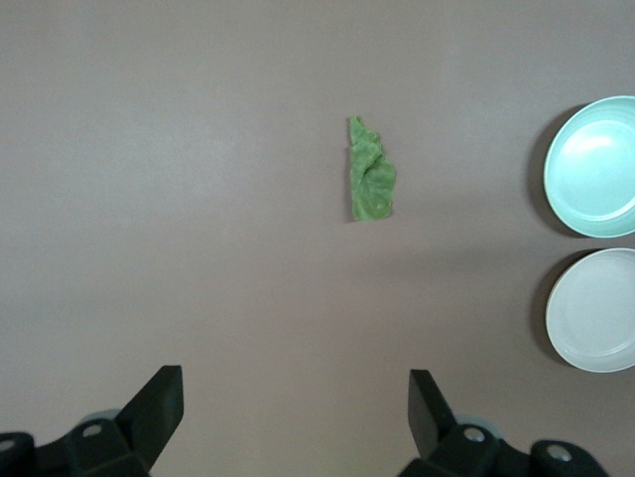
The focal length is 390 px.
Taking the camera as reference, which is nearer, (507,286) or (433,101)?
(433,101)

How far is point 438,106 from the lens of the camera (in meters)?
0.55

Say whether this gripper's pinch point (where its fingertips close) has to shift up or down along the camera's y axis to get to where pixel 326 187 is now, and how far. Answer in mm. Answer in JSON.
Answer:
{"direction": "up", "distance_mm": 143}

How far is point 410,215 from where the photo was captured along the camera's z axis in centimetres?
57.4

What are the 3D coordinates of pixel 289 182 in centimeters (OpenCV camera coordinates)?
(-4.6, -8.8, 56.2)

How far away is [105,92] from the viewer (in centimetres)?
53.6

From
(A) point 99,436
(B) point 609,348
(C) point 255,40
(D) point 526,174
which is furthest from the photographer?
(B) point 609,348

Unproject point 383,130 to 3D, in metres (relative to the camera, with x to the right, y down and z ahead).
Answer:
(0.090, -0.161, 0.553)

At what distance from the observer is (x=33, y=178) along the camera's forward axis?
55.3 centimetres

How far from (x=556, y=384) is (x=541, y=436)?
9.6 cm

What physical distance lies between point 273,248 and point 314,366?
19.8cm

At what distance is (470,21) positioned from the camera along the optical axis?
530mm

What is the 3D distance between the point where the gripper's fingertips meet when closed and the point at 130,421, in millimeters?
68

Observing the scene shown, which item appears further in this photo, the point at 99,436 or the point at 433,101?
the point at 433,101

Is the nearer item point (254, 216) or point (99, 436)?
point (99, 436)

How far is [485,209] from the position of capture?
0.57m

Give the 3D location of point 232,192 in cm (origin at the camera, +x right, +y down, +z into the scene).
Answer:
(-12.9, -7.4, 56.3)

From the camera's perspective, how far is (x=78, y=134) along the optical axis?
544 mm

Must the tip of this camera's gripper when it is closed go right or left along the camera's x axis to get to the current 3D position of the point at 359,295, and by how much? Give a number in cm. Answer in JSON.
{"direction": "right", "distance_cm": 7.0}

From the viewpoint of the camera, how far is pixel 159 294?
0.59m

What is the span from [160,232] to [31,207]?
0.19 meters

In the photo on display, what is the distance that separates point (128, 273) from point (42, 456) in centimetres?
52.0

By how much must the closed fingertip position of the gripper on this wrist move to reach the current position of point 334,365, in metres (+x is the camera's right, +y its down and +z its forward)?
(0.033, 0.132, 0.446)

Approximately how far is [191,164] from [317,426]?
0.46 metres

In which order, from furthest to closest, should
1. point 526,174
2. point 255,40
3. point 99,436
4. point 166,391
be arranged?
point 526,174
point 255,40
point 166,391
point 99,436

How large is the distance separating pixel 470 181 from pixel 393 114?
0.15 m

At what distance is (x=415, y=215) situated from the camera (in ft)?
1.88
